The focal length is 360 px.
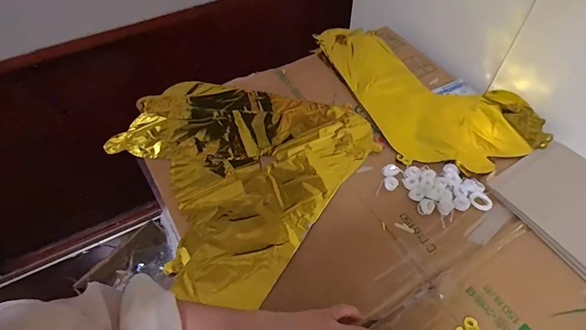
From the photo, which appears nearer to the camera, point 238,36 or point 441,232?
point 441,232

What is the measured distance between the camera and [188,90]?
669 millimetres

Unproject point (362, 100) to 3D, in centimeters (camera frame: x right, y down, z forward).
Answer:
(12.5, -11.5, 64.8)

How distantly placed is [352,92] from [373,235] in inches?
11.09

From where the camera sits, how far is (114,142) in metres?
0.620

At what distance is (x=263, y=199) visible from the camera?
0.525 m

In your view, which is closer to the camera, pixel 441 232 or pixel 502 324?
pixel 502 324

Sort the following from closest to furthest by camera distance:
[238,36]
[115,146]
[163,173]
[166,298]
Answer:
[166,298] → [163,173] → [115,146] → [238,36]

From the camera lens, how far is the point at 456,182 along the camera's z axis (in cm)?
53.5

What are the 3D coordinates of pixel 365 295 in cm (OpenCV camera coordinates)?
(9.0, 16.3, 44.9)

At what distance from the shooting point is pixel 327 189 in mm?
533

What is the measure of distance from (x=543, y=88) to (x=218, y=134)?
1.729ft

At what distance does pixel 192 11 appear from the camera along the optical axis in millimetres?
889

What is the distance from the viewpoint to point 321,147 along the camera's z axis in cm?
58.0

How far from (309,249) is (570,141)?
1.478 ft

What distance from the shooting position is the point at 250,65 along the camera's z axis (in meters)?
1.094

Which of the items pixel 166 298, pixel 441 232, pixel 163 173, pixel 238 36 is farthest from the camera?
pixel 238 36

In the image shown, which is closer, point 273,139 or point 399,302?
point 399,302

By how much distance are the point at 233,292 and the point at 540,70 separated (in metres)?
0.567

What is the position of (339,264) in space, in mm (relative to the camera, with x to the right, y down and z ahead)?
(60, 129, 471)

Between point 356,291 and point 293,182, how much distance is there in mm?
176

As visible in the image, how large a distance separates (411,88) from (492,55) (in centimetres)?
14.5

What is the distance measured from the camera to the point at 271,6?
1.012 meters
